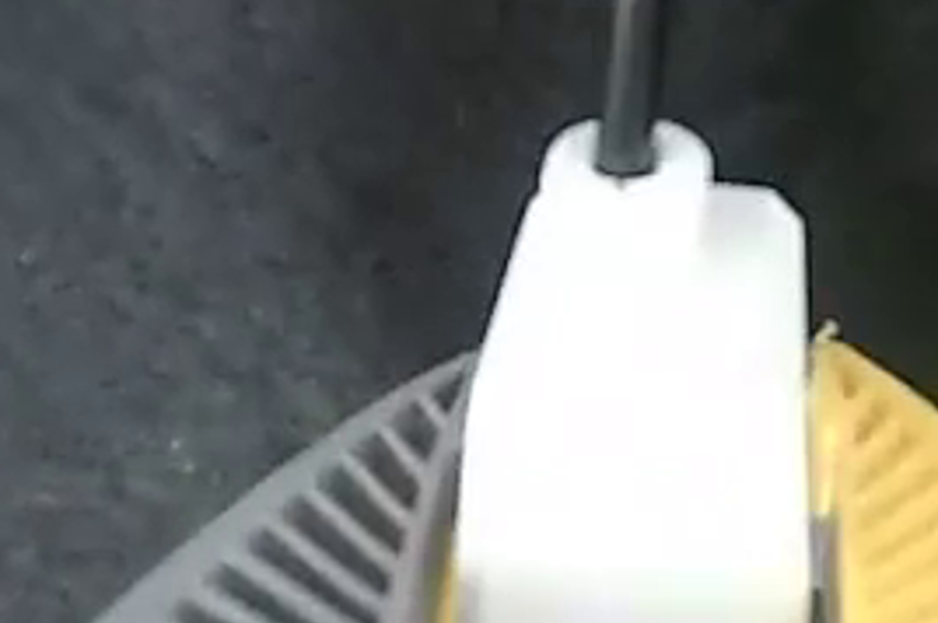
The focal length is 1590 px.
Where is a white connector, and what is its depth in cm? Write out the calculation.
Pixel: (631, 488)
Edges: (456, 558), (806, 558)
Span in pixels = 806 - 456 = 350 px
Real span: about 2.2 cm
Distance from the camera = focal length * real span / span in pixels = 1590 * 2.2 / 350 = 10.0 cm
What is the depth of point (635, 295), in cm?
10.4
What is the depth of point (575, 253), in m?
0.10
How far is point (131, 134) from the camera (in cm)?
11.4
